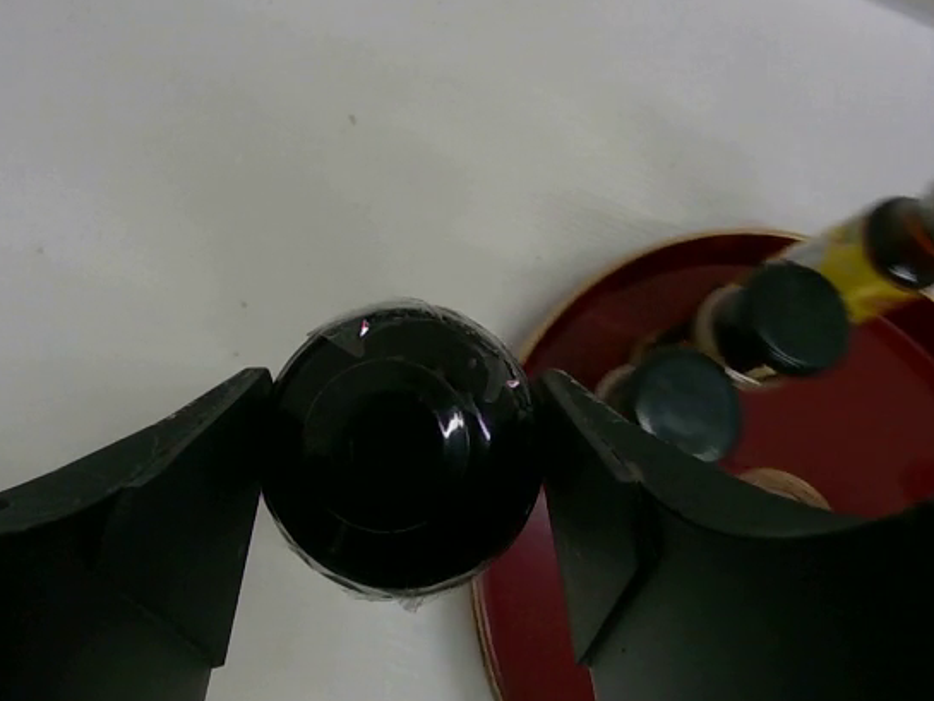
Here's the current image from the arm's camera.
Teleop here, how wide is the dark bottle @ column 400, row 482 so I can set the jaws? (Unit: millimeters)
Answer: 50
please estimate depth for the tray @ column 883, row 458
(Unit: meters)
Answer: 0.330
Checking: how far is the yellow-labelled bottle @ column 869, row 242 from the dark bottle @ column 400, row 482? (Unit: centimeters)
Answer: 21.8
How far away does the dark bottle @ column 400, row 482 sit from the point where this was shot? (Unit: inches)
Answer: 4.6
